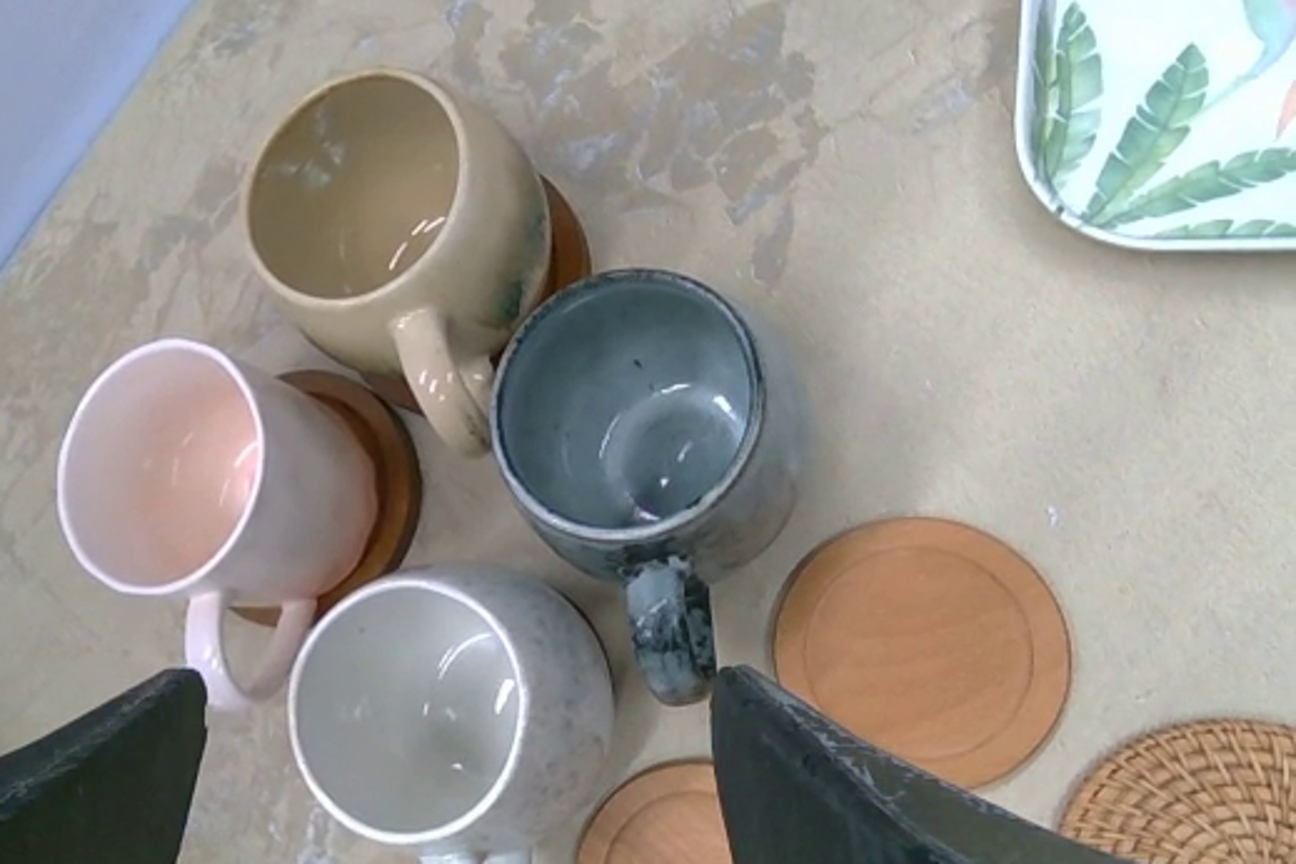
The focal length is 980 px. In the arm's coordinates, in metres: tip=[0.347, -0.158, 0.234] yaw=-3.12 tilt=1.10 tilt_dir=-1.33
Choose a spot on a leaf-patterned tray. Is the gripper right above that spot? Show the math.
Leaf-patterned tray: at (1159, 21)
Where the gripper would land: (669, 717)
Error right in the image ~ 0.161 m
Error up in the image ~ 0.226 m
Image right, in the arm's axes = (cos(yaw), sin(yaw)) = (cos(-3.12), sin(-3.12)) = (-1.000, -0.022)
Image up, in the arm's axes = (-sin(yaw), cos(yaw)) = (0.022, -1.000)
Move = error right * image right + error up * image up = 0.161 * (-1.000, -0.022) + 0.226 * (0.022, -1.000) = (-0.156, -0.230) m
Goal = tip + move = (0.347, -0.158) + (-0.156, -0.230) = (0.191, -0.388) m
Length of the move = sqrt((-0.156)**2 + (-0.230)**2) = 0.278 m
Lined up (within 0.02 m)? 0.278 >= 0.02, so no
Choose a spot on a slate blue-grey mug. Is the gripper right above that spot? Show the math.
Slate blue-grey mug: at (643, 408)
Where the gripper would land: (669, 717)
Error right in the image ~ -0.017 m
Error up in the image ~ 0.111 m
Image right, in the arm's axes = (cos(yaw), sin(yaw)) = (cos(-3.12), sin(-3.12)) = (-1.000, -0.022)
Image up, in the arm's axes = (-sin(yaw), cos(yaw)) = (0.022, -1.000)
Move = error right * image right + error up * image up = -0.017 * (-1.000, -0.022) + 0.111 * (0.022, -1.000) = (0.019, -0.111) m
Goal = tip + move = (0.347, -0.158) + (0.019, -0.111) = (0.366, -0.269) m
Length of the move = sqrt(0.019**2 + (-0.111)**2) = 0.113 m
Lined up (within 0.02 m)? 0.113 >= 0.02, so no
